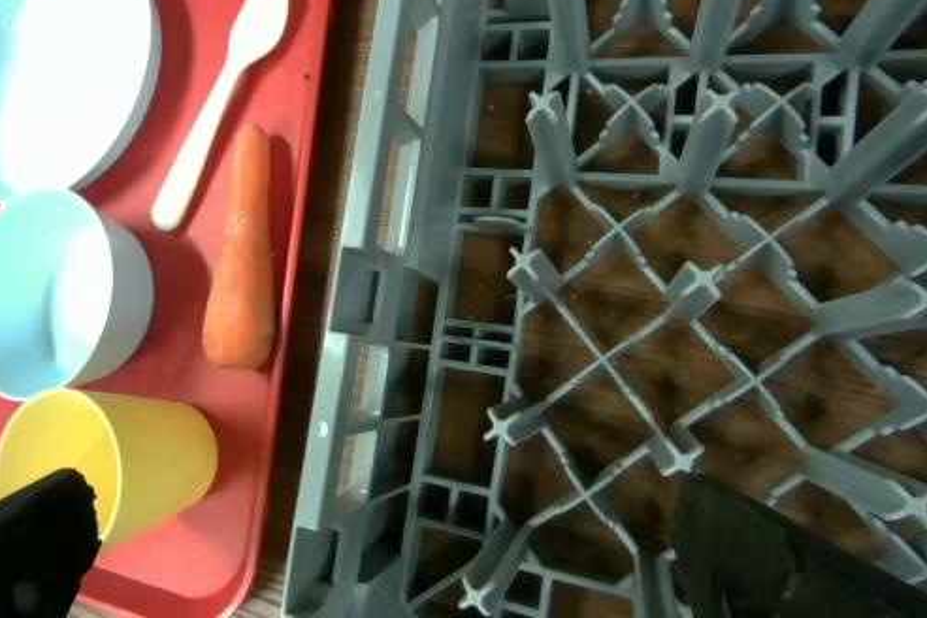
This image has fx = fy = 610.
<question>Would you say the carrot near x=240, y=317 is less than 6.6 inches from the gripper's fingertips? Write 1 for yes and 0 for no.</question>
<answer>0</answer>
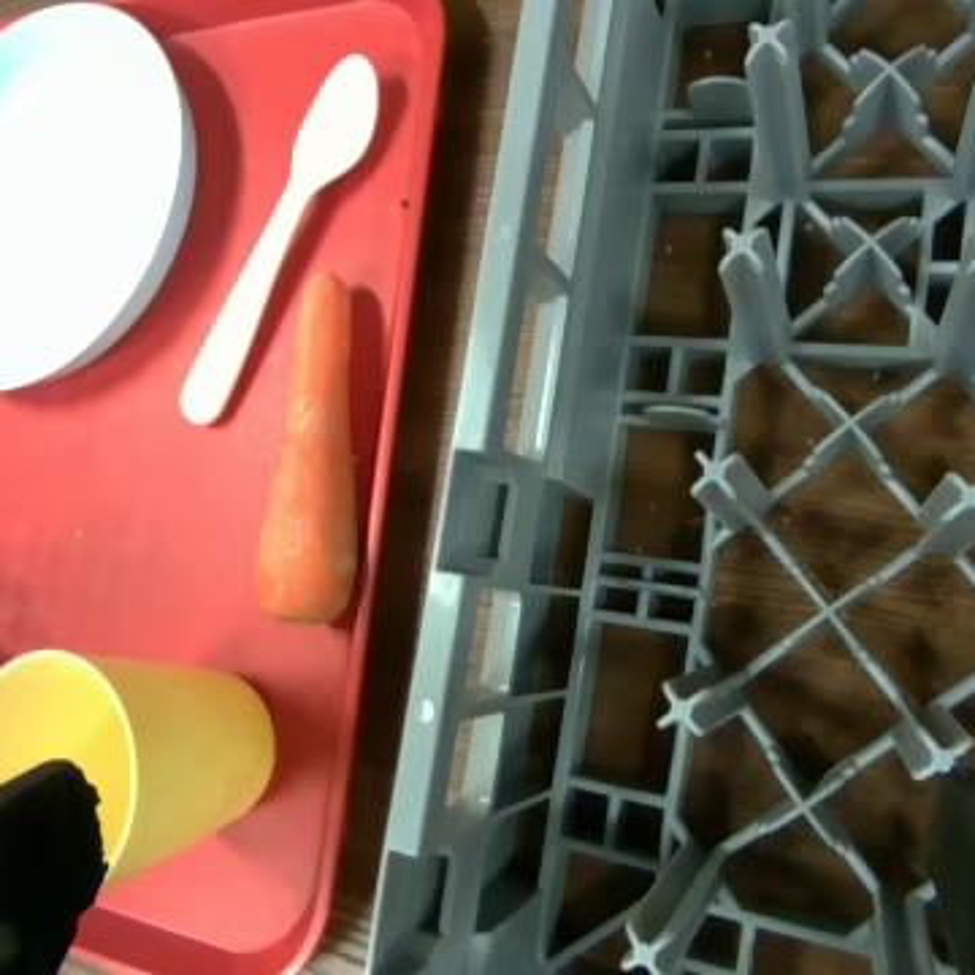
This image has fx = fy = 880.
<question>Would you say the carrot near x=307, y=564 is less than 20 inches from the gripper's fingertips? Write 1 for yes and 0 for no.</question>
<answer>1</answer>
